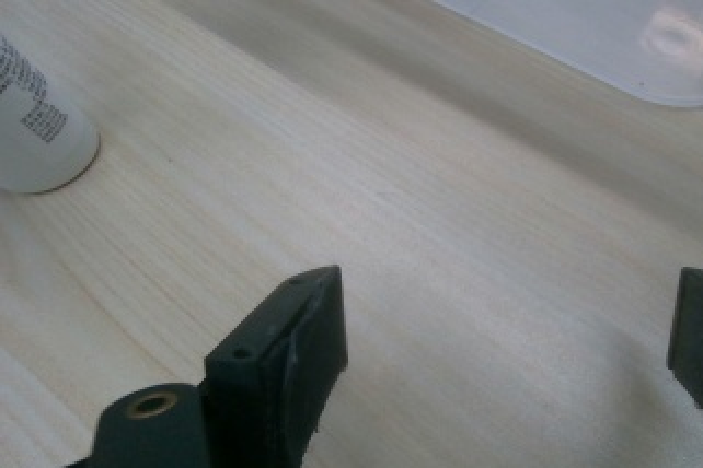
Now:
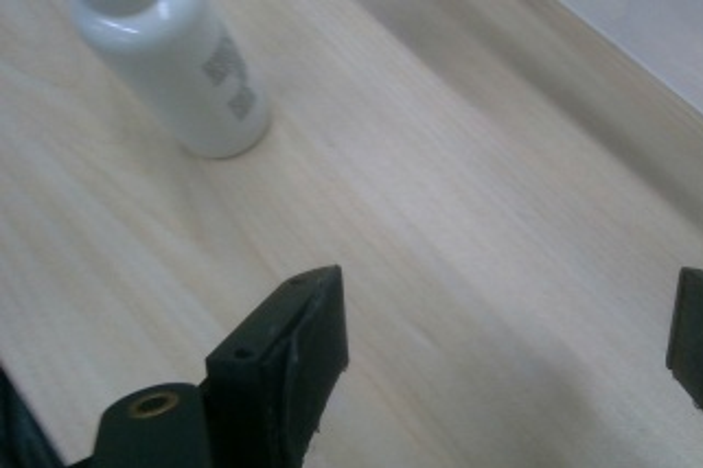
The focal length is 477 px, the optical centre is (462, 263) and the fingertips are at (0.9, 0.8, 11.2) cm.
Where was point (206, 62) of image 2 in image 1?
out of view
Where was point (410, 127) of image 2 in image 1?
[255, 128]
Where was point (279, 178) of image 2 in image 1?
[110, 202]
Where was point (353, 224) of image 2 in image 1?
[193, 235]
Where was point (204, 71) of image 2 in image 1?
out of view
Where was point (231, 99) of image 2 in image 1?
[25, 116]
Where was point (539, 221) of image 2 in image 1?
[403, 197]
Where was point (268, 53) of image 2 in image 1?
[101, 83]
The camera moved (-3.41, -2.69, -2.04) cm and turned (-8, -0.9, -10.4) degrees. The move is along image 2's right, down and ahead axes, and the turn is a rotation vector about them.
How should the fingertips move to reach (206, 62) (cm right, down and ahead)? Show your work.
In image 1: out of view, so can't triangulate
Estimated depth ~ 12.3 cm
Right of the camera ~ -6.7 cm
Down from the camera ~ -5.3 cm
From the fingertips = (right, down, depth) - fingertips = (-6.7, -5.3, 12.3) - (0.9, 0.8, 11.2) = (-7.6, -6.1, 1.1) cm
Would closing now pinch that exact spot? no
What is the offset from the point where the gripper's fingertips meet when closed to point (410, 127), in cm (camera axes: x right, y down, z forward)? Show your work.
In image 1: (255, 128)
Lens distortion: small
With the camera's turn undone = (255, 128) rotated by (8, 0.9, 10.4) degrees = (288, 17)
Shift in x = 288 - 410 = -122 px
Pixels from centre = 288 - 462 = -174 px
Depth = (focal length * move right - pixels from centre * move ahead) / shift = (477 * (-3.41) - (-174) * (-2.04)) / (-122) = (-1626.57 - 354.96) / (-122) = -1981.53 / (-122) = 16.2 cm
Right of the camera = (x - centre x) * depth / focal length = (410 - 462) * 16.2 / 477 = -1.8 cm
Down from the camera = (y - centre y) * depth / focal length = (127 - 263) * 16.2 / 477 = -4.6 cm
From the fingertips = (right, down, depth) - fingertips = (-1.8, -4.6, 16.2) - (0.9, 0.8, 11.2) = (-2.7, -5.4, 5.0) cm
Would closing now pinch that exact spot? no
